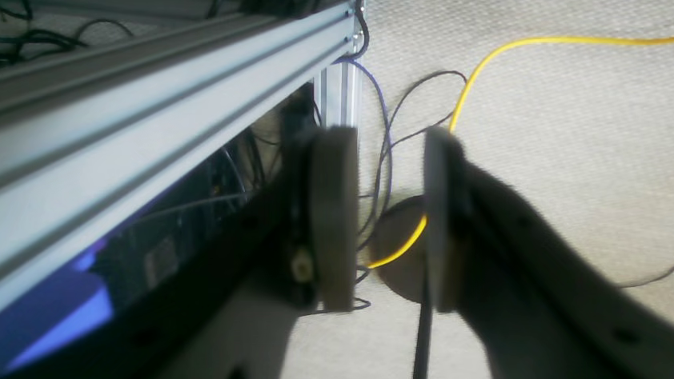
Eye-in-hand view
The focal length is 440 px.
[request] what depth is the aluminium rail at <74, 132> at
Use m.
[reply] I'd say 0.188 m.
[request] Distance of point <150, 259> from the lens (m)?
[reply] 0.580 m, roughly.
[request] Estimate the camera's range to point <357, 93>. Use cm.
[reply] 67.0 cm from the camera.
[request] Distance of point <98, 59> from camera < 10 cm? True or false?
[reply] false
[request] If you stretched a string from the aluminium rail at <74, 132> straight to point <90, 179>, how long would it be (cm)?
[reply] It comes to 2.1 cm.
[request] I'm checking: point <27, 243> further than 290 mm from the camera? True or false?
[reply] false
